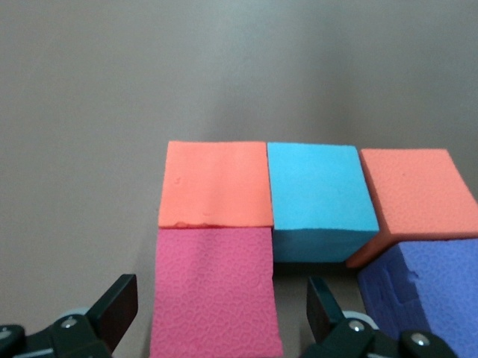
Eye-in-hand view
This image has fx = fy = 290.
> In three-dimensional space, how far apart are the orange block near 216,183 and the pink block near 214,291?
[a] 10.6 centimetres [b] 6.0 centimetres
[b] 6.0 centimetres
> Does the orange block near 216,183 measure wider than 3 centimetres across?
[a] No [b] Yes
[b] Yes
